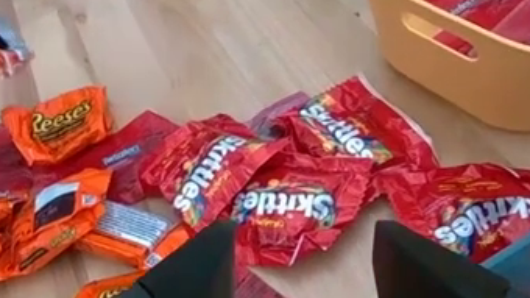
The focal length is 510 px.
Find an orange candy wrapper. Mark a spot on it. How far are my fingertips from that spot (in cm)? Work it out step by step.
Where the fingertips would meet: pixel (308, 234), depth ≈ 10.9 cm
Orange candy wrapper: pixel (55, 128), depth ≈ 34.0 cm
Forward = object depth - fingertip depth = 34.0 - 10.9 = 23.1 cm
Right of the fingertips ≈ -14.8 cm
Down from the fingertips ≈ -3.2 cm
Total distance = √(forward² + right² + down²) = √(23.1² + (-14.8)² + (-3.2)²) = 27.6 cm
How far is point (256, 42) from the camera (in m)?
0.37
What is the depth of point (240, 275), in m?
0.27
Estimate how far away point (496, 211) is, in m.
0.24
